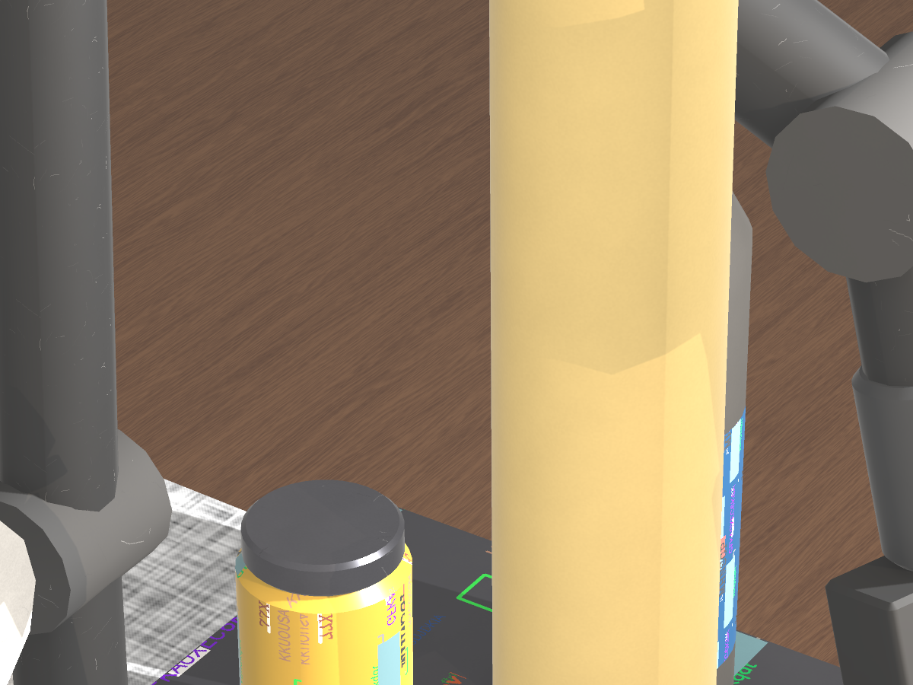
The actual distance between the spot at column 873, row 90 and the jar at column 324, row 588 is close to 40.5 cm.
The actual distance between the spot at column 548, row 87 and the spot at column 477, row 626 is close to 83.3 cm.
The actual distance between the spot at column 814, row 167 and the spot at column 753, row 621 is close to 166.9 cm.
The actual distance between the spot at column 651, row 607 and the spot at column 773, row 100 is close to 30.4 cm.
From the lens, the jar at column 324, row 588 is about 148.1 cm away.
